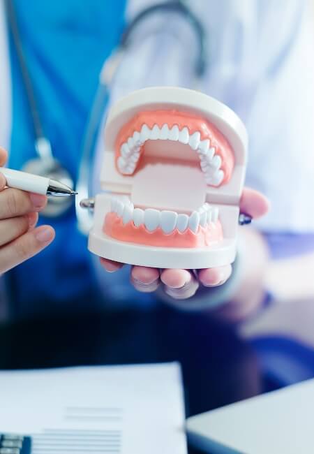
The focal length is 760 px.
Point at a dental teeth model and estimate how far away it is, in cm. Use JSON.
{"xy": [169, 181], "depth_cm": 46.6}
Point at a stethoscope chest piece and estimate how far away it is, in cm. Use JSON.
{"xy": [53, 174], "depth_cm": 60.1}
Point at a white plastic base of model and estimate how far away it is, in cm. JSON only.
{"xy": [161, 253], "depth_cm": 41.9}
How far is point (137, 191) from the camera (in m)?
0.466
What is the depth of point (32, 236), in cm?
44.3
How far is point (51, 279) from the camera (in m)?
0.661
